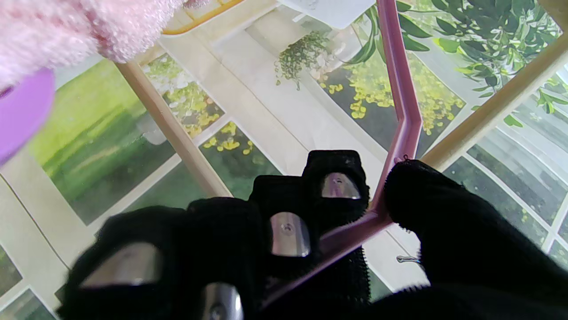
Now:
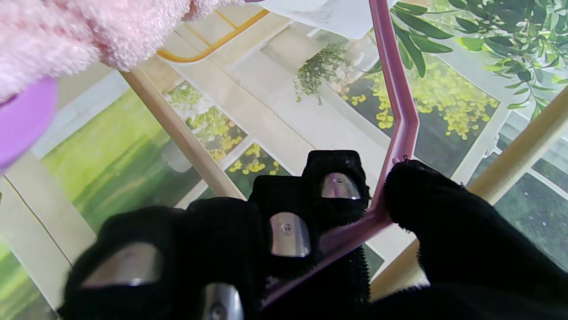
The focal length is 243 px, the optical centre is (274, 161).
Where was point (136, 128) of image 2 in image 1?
[113, 97]
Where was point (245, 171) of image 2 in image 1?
[219, 148]
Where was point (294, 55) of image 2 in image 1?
[278, 39]
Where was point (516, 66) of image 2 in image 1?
[485, 71]
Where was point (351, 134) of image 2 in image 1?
[325, 122]
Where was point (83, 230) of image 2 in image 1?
[53, 195]
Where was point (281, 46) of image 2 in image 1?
[266, 28]
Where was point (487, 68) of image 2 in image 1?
[458, 70]
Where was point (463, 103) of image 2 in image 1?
[432, 101]
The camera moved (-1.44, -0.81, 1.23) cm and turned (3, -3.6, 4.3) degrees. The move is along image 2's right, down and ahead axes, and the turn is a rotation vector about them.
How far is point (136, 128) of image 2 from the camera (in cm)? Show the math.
In image 1: (113, 97)
Lens distortion: small
Corrected for the turn = (113, 97) rotated by (-3, 3.6, -4.3) degrees = (132, 124)
Parallax in x = 132 - 136 = -4 px, too small to triangulate
Estimated depth ~ 32.2 cm
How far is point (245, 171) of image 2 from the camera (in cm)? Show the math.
In image 1: (219, 148)
Lens distortion: small
Corrected for the turn = (219, 148) rotated by (-3, 3.6, -4.3) degrees = (235, 164)
Parallax in x = 235 - 245 = -10 px
Pixels from centre = 235 - 274 = -39 px
Depth = (focal length * move right - pixels from centre * move ahead) / parallax = (243 * (-1.44) - (-39) * 1.23) / (-10) = (-349.92 - (-47.97)) / (-10) = -301.95 / (-10) = 30.2 cm
